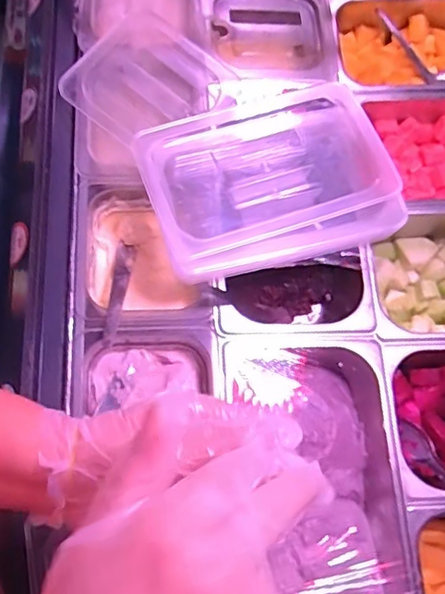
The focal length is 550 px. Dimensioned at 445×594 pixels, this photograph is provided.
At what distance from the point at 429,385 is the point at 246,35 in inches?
20.14

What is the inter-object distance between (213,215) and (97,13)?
383mm

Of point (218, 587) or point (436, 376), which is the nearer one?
point (218, 587)

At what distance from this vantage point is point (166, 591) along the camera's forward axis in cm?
19.5

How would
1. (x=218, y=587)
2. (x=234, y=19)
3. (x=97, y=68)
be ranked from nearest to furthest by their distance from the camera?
1. (x=218, y=587)
2. (x=97, y=68)
3. (x=234, y=19)

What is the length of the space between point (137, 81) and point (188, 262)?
26.5cm

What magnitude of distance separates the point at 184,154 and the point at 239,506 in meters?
0.45

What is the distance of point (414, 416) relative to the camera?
2.130 ft

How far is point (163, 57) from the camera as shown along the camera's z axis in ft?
2.30

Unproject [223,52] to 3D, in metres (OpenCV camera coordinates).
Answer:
(-0.002, -0.335, 0.737)

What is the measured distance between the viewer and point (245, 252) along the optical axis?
578 mm

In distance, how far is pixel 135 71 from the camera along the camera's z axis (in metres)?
0.66

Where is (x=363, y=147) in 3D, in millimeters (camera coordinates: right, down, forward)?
(157, -172, 633)

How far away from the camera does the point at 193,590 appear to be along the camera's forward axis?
19.6 centimetres

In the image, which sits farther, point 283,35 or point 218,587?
point 283,35

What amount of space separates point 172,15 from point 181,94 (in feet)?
0.63

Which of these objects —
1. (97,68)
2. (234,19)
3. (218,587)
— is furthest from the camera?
(234,19)

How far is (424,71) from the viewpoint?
80.5cm

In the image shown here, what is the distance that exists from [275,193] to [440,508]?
1.189 feet

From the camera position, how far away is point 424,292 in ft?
2.33

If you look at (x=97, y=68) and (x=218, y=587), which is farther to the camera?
(x=97, y=68)

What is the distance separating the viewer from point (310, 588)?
0.54m

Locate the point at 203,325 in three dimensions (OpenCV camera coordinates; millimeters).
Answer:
(-24, 29, 600)
